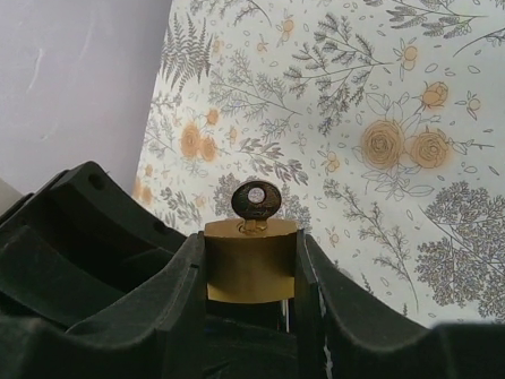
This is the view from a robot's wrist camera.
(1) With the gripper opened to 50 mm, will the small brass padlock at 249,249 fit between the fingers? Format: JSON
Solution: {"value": true}
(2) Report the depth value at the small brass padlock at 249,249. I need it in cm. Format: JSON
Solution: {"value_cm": 13.8}
